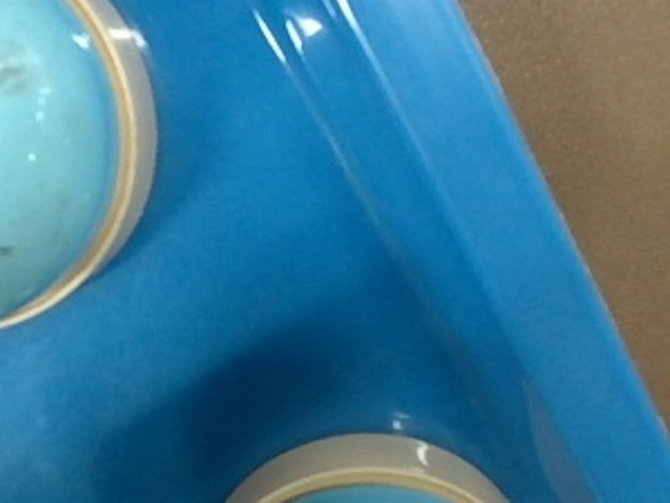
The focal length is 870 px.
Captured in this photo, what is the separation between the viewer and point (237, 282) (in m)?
0.150

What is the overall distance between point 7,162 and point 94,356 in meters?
0.052

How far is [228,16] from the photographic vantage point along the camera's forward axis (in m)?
0.140

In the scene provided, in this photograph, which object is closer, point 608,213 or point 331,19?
point 331,19

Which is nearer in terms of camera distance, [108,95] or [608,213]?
[108,95]

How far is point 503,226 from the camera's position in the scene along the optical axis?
11.3cm

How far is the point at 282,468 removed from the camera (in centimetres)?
15.2

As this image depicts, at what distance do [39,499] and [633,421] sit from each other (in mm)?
107

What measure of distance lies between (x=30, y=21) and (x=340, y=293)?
0.065 metres

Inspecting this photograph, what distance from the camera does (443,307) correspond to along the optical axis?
14.6 centimetres

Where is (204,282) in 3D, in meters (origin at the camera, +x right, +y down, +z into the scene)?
(-0.022, 0.006, 0.150)

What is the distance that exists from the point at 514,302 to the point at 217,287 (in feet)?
0.184

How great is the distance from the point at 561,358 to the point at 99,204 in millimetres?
68

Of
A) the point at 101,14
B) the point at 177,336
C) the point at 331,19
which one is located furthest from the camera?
the point at 177,336

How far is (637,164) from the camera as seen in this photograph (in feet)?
0.481

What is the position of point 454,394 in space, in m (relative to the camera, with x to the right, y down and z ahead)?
(0.022, 0.026, 0.153)

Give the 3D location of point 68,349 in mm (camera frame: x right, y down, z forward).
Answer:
(-46, 17, 153)

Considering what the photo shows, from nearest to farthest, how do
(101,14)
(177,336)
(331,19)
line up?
1. (331,19)
2. (101,14)
3. (177,336)

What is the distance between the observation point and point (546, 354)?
0.384 feet

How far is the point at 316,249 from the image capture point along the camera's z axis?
0.148 metres

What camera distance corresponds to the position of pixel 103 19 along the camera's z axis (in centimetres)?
13.0

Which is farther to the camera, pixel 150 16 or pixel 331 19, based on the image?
pixel 150 16
